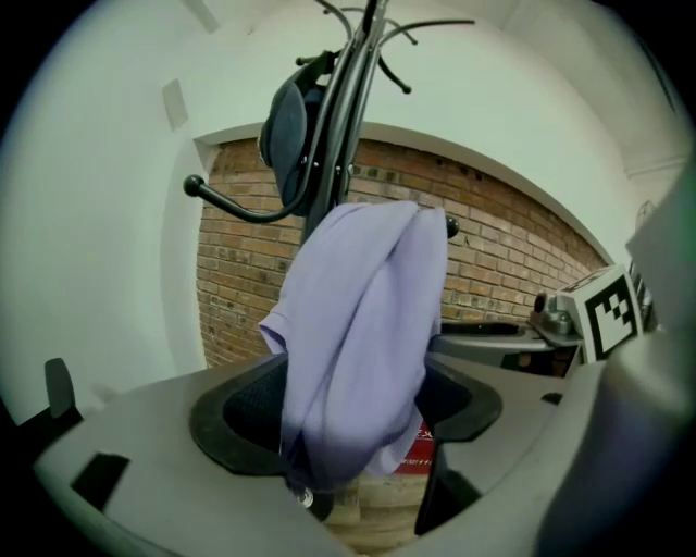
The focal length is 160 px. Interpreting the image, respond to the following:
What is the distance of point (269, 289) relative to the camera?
2.062ft

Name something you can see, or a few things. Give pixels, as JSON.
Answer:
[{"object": "lilac cloth", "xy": [364, 327]}]

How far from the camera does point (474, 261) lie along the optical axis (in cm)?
56.0

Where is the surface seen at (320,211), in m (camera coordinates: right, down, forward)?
(-0.031, -0.069, 0.166)

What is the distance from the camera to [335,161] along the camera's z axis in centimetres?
15.7

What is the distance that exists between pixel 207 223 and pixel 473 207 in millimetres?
1173

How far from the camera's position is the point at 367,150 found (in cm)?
53.4

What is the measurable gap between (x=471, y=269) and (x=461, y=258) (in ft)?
0.21

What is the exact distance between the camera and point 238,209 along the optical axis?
0.443 feet

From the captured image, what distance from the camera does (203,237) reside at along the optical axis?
0.62 m

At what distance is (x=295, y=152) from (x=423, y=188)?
57.4 centimetres

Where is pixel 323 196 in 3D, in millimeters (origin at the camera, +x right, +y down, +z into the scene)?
(-28, -85, 163)

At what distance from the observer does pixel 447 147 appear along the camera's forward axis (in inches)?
16.36

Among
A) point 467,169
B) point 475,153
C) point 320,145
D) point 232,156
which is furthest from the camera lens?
point 232,156

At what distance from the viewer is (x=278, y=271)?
616 millimetres

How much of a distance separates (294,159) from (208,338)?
102.0 centimetres

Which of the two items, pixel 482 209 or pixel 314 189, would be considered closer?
pixel 314 189

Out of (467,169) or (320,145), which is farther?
(467,169)
